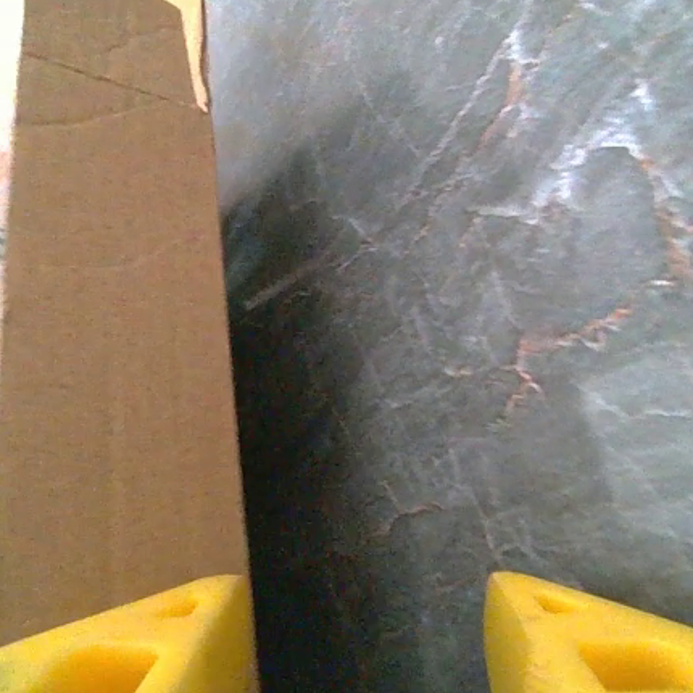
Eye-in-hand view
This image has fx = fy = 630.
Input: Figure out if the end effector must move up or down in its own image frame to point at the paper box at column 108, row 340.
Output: Looks like up.
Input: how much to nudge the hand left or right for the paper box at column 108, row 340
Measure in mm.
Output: From here, 46 millimeters left.
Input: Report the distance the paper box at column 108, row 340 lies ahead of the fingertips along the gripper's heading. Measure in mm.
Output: About 33 millimeters along the axis.
